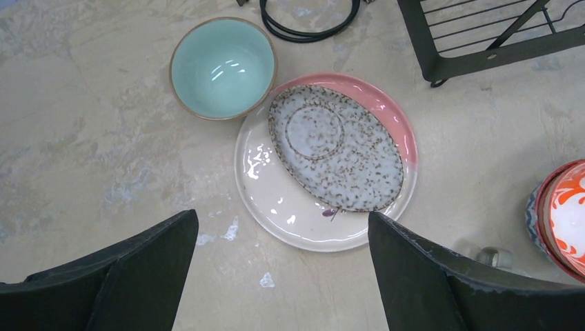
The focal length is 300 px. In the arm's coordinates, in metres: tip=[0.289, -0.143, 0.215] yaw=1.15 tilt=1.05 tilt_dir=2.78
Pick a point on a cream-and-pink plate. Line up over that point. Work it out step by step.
Cream-and-pink plate: pixel (295, 216)
Going straight down, the gripper lands at: (306, 224)
Offset right in the picture ≈ -0.013 m
Offset up in the picture ≈ 0.009 m
Picture right, in the arm's axes = (cos(yaw), sin(yaw)) = (cos(1.15), sin(1.15)) = (0.408, 0.913)
Picture up, in the arm's axes = (-sin(yaw), cos(yaw)) = (-0.913, 0.408)
Move = offset right × picture right + offset up × picture up = -0.013 × (0.408, 0.913) + 0.009 × (-0.913, 0.408) = (-0.014, -0.008) m
Target = tip + move = (0.289, -0.143) + (-0.014, -0.008) = (0.275, -0.151) m
Length of the move = √((-0.014)² + (-0.008)²) = 0.016 m
Already lined up (within 0.02 m)? 0.016 < 0.02, so yes
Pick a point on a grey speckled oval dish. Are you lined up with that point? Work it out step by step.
Grey speckled oval dish: pixel (336, 148)
Going straight down, the gripper lands at: (306, 224)
Offset right in the picture ≈ 0.035 m
Offset up in the picture ≈ 0.086 m
Picture right, in the arm's axes = (cos(yaw), sin(yaw)) = (cos(1.15), sin(1.15)) = (0.408, 0.913)
Picture up, in the arm's axes = (-sin(yaw), cos(yaw)) = (-0.913, 0.408)
Move = offset right × picture right + offset up × picture up = 0.035 × (0.408, 0.913) + 0.086 × (-0.913, 0.408) = (-0.064, 0.067) m
Target = tip + move = (0.289, -0.143) + (-0.064, 0.067) = (0.225, -0.076) m
Length of the move = √((-0.064)² + 0.067²) = 0.093 m
Lined up (within 0.02 m)? 0.093 ≥ 0.02, so no
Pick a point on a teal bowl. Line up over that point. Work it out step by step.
Teal bowl: pixel (222, 70)
Going straight down, the gripper lands at: (306, 224)
Offset right in the picture ≈ -0.099 m
Offset up in the picture ≈ 0.179 m
Picture right, in the arm's axes = (cos(yaw), sin(yaw)) = (cos(1.15), sin(1.15)) = (0.408, 0.913)
Picture up, in the arm's axes = (-sin(yaw), cos(yaw)) = (-0.913, 0.408)
Move = offset right × picture right + offset up × picture up = -0.099 × (0.408, 0.913) + 0.179 × (-0.913, 0.408) = (-0.204, -0.017) m
Target = tip + move = (0.289, -0.143) + (-0.204, -0.017) = (0.085, -0.160) m
Length of the move = √((-0.204)² + (-0.017)²) = 0.205 m
Already lined up (within 0.02 m)? 0.205 ≥ 0.02, so no
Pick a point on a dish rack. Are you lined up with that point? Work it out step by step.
Dish rack: pixel (474, 36)
Going straight down, the gripper lands at: (306, 224)
Offset right in the picture ≈ 0.205 m
Offset up in the picture ≈ 0.225 m
Picture right, in the arm's axes = (cos(yaw), sin(yaw)) = (cos(1.15), sin(1.15)) = (0.408, 0.913)
Picture up, in the arm's axes = (-sin(yaw), cos(yaw)) = (-0.913, 0.408)
Move = offset right × picture right + offset up × picture up = 0.205 × (0.408, 0.913) + 0.225 × (-0.913, 0.408) = (-0.122, 0.279) m
Target = tip + move = (0.289, -0.143) + (-0.122, 0.279) = (0.167, 0.136) m
Length of the move = √((-0.122)² + 0.279²) = 0.305 m
Lined up (within 0.02 m)? 0.305 ≥ 0.02, so no
